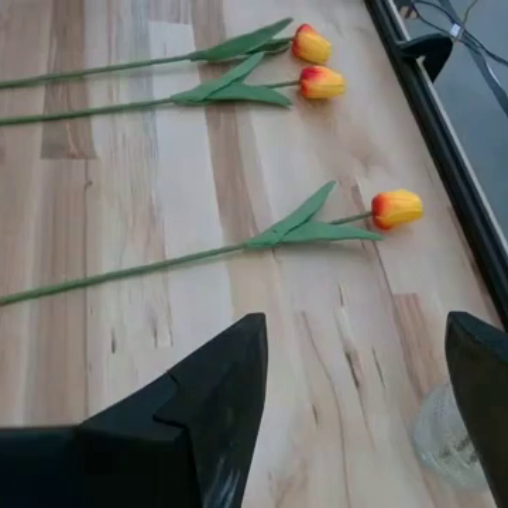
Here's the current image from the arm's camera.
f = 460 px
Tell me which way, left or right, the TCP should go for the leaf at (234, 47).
left

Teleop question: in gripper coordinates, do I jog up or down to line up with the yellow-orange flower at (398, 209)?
down

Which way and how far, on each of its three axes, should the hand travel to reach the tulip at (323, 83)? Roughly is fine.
left: 0 centimeters; up: 6 centimeters; forward: 39 centimeters

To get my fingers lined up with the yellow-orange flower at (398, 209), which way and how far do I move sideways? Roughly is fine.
right: 6 centimeters

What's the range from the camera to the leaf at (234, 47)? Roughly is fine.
46 centimeters

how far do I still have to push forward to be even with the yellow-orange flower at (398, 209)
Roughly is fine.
28 centimeters

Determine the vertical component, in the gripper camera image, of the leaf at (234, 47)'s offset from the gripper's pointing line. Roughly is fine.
up: 9 centimeters

